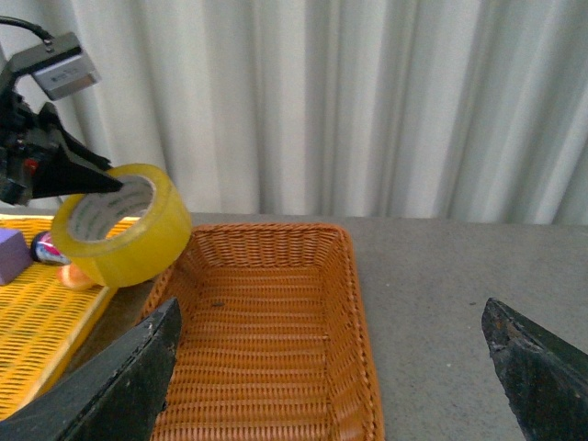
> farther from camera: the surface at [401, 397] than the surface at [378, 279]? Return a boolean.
False
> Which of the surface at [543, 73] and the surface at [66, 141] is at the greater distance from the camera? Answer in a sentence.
It's the surface at [543, 73].
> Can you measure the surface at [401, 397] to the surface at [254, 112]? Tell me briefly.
Somewhere around 502 mm.
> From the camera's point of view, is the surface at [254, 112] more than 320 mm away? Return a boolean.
True
